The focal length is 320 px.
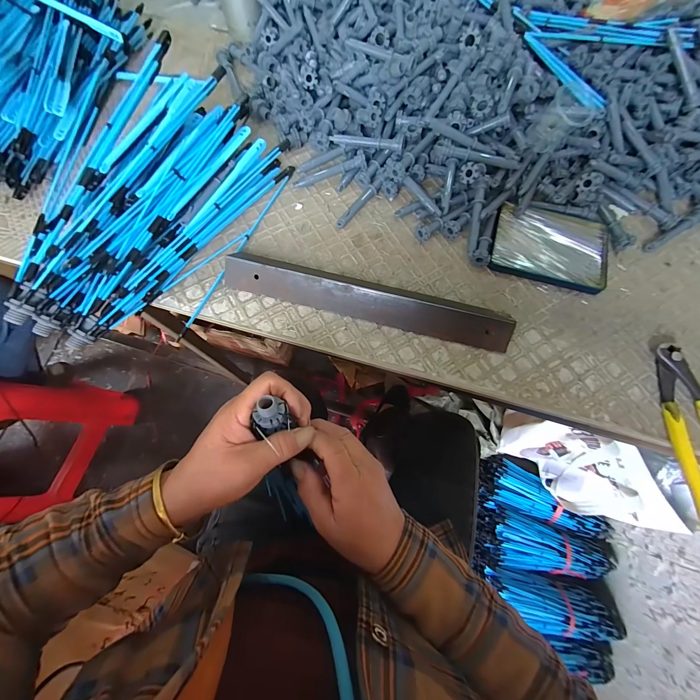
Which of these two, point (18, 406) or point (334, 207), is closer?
point (334, 207)

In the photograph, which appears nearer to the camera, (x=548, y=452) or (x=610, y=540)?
(x=548, y=452)

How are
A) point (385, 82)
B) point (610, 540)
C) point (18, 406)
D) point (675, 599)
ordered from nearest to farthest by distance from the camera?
point (385, 82) < point (675, 599) < point (18, 406) < point (610, 540)

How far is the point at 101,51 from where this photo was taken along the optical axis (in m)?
0.436

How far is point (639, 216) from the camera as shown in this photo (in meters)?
0.399

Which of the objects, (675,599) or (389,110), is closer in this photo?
(389,110)

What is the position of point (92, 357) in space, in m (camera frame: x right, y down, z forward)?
(-0.925, 0.026, 1.138)

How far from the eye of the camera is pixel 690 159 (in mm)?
382

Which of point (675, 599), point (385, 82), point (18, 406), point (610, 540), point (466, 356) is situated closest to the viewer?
point (466, 356)

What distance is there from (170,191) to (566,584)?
1125 millimetres

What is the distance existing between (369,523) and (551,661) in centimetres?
18.0

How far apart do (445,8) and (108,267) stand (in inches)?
19.45

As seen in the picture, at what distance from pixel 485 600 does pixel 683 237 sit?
462 millimetres

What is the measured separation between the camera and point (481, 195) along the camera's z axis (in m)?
0.375

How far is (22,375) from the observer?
2.505ft

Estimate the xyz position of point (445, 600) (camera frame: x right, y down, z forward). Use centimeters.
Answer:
(7.6, 20.0, 25.3)

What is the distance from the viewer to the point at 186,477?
23.3 centimetres

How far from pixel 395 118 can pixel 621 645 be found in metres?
1.126

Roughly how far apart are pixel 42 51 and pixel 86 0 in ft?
0.361

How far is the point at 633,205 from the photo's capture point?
1.276 feet

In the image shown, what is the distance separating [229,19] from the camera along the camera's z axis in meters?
0.477

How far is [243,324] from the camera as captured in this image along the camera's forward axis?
0.351 meters

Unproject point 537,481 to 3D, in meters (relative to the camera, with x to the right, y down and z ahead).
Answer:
(0.478, 0.335, 0.807)
